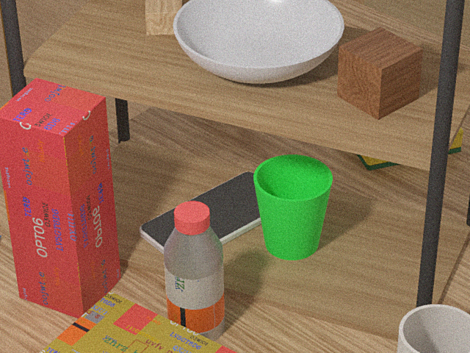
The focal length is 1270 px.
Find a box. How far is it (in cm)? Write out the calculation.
Position in the image: (59, 195)
Edges: (48, 80), (68, 315)
Apparent size = sqrt((68 - 48)^2 + (315 - 80)^2) = 236 px
Real size ≈ 22.0 cm
Depth = focal length * real size / apparent size = 1270 * 22.0 / 236 = 118.4 cm
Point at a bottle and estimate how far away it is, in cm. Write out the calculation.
Position in the image: (194, 272)
Edges: (165, 272), (223, 270)
Apparent size = sqrt((223 - 165)^2 + (272 - 270)^2) = 58 px
Real size ≈ 5.0 cm
Depth = focal length * real size / apparent size = 1270 * 5.0 / 58 = 109.5 cm
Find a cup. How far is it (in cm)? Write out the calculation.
Position in the image: (292, 218)
Edges: (293, 154), (293, 259)
Apparent size = 259 - 154 = 105 px
Real size ≈ 10.1 cm
Depth = focal length * real size / apparent size = 1270 * 10.1 / 105 = 122.2 cm
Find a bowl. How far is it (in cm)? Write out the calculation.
Position in the image: (258, 37)
Edges: (178, 41), (338, 41)
Apparent size = 338 - 178 = 160 px
Real size ≈ 13.8 cm
Depth = focal length * real size / apparent size = 1270 * 13.8 / 160 = 109.5 cm
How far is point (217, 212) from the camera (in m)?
1.267
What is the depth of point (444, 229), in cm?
125.5
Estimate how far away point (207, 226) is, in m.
1.079
